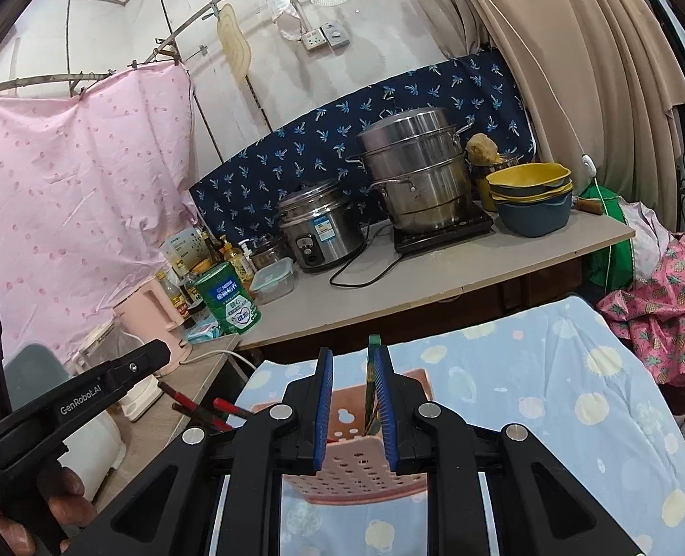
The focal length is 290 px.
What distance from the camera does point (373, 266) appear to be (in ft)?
2.66

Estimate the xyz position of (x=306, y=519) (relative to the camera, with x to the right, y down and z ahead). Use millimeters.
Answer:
(-47, 294, 257)

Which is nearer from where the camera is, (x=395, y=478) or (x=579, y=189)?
(x=395, y=478)

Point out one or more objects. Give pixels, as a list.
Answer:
- green chopstick (370, 387)

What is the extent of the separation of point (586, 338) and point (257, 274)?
947mm

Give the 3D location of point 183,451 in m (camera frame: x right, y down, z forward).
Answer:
(-0.040, 0.043, 0.054)

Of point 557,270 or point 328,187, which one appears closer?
point 557,270

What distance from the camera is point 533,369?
32.8cm

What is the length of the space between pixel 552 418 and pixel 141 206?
4.312 feet

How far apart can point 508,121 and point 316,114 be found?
27.21 inches

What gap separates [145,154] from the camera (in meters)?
0.88

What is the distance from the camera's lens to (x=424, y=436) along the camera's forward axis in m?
0.07

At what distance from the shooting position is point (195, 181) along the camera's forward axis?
3.971 ft

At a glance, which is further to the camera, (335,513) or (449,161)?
(449,161)

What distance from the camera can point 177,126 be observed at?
1.01 meters

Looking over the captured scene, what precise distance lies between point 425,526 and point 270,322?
0.63m

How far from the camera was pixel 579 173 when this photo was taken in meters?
0.72

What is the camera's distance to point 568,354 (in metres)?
0.31
